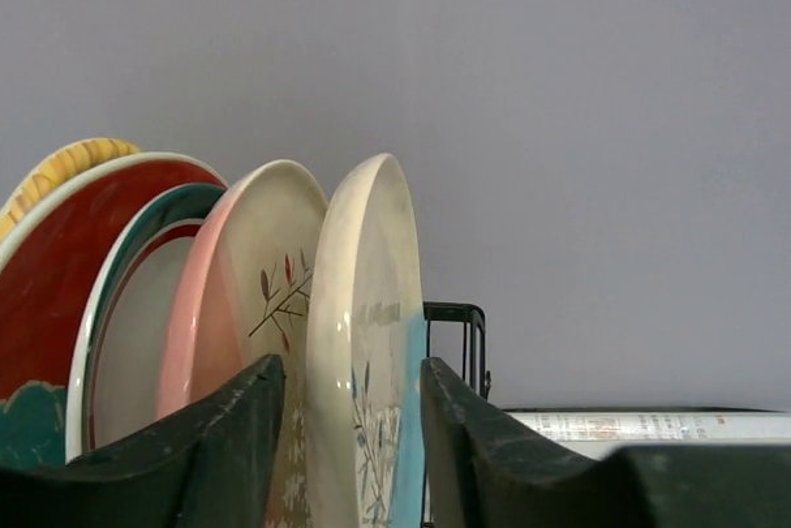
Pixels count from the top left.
Left or right: which way must the jaws travel to line up with the plate at (243, 295)? Answer in JSON. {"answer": "left"}
Would a 70 mm advance of the TCP along its approach vector fall short of the plate at (243, 295)? Answer in JSON. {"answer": false}
